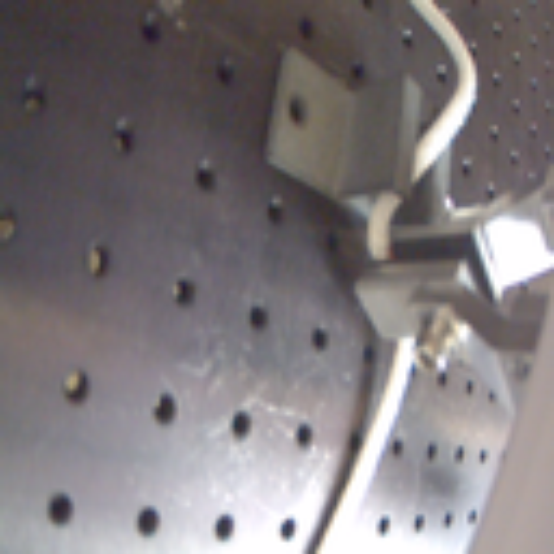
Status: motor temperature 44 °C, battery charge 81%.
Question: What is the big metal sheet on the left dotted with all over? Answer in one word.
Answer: Holes

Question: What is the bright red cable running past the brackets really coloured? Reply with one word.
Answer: White

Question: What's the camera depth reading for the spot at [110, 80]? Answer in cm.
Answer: Looking through the camera, the spot at [110, 80] is about 10.5 centimeters away.

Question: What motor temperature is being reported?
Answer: 44 °C

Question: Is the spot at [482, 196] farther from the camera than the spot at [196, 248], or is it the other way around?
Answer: For the spot at [482, 196] versus the spot at [196, 248], the deeper object is the spot at [482, 196].

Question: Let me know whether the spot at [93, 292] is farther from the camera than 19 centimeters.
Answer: No.

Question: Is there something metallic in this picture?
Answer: Yes, there is.

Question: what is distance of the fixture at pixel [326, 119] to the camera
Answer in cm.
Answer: The z-distance from the camera to the fixture at pixel [326, 119] is 14.2 centimeters.

